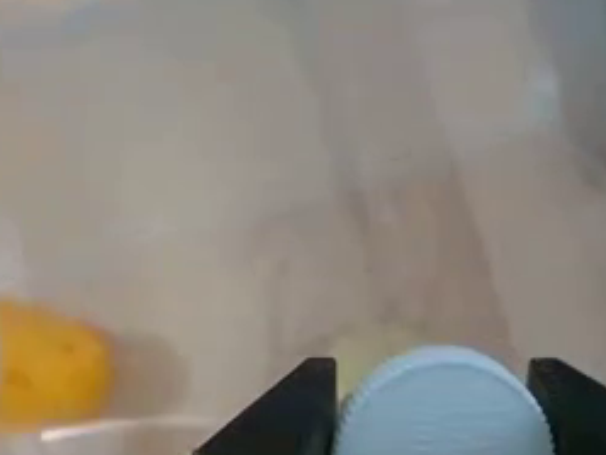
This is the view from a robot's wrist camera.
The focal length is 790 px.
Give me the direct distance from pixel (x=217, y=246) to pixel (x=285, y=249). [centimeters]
1.4 cm

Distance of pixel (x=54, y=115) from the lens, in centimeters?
17.1 cm

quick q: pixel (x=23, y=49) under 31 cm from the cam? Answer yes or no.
Yes

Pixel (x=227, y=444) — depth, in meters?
0.078 m

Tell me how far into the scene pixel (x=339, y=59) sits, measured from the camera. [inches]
6.7 in

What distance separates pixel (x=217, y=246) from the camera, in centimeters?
16.4 cm

